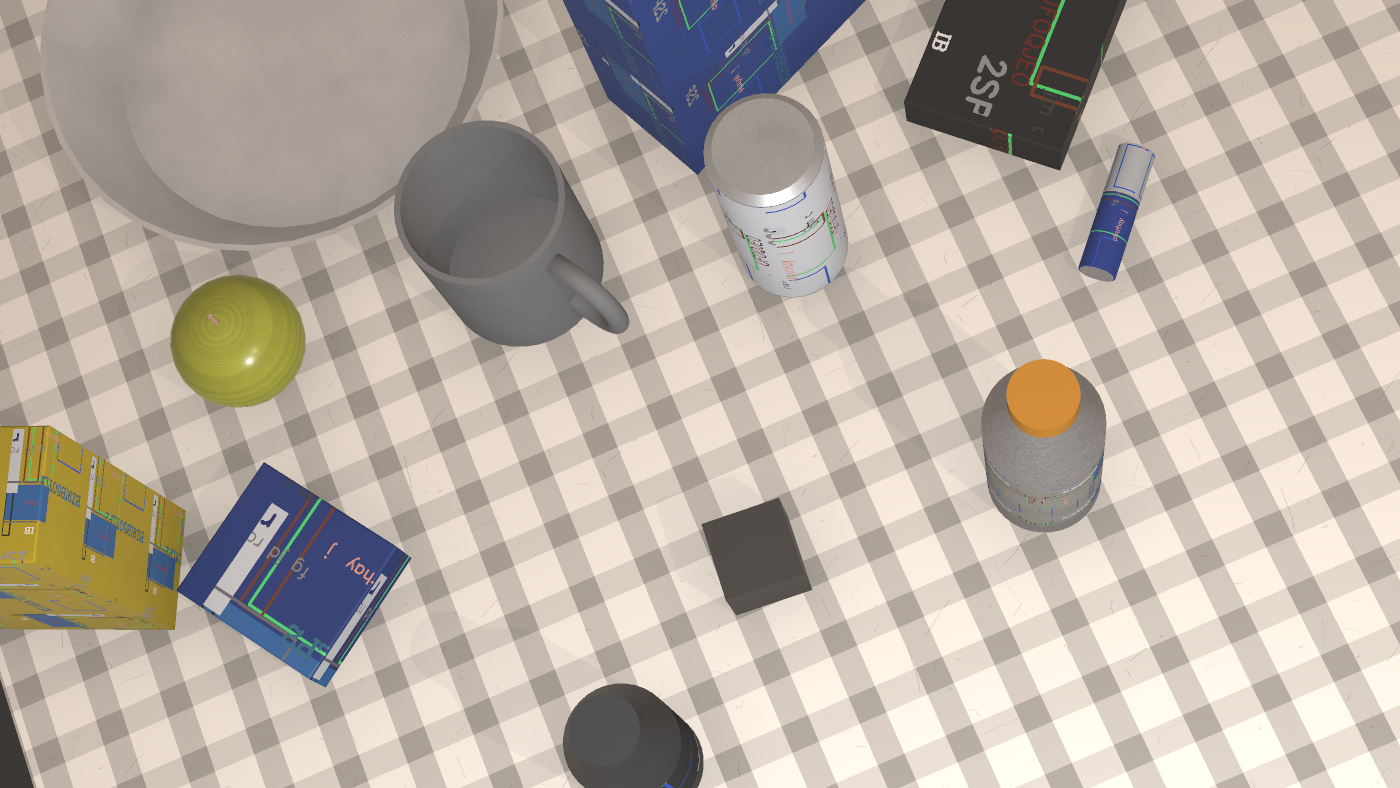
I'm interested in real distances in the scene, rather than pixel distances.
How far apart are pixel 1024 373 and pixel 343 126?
0.411 meters

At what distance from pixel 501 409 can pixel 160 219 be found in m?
0.195

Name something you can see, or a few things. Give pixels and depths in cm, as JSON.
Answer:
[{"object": "can", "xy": [777, 193], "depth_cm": 99.2}, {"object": "bottle", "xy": [630, 741], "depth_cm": 95.3}]

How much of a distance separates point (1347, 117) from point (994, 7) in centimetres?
17.7

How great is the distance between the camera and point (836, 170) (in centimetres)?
113.4

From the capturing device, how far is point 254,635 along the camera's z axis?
108.4 centimetres

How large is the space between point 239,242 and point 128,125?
0.117 m

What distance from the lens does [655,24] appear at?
98.9 cm

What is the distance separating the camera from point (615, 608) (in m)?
1.090

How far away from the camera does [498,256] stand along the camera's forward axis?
3.751ft

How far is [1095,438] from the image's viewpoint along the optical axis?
0.971 metres

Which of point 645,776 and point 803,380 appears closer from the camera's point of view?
point 645,776

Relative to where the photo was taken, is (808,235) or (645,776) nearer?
(645,776)

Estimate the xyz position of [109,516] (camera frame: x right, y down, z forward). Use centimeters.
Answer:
(-26.7, 5.5, 104.1)

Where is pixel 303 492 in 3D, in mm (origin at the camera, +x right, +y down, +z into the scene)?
(-189, 47, 1099)

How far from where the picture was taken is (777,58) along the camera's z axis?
1.119 metres

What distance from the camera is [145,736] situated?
3.630 ft
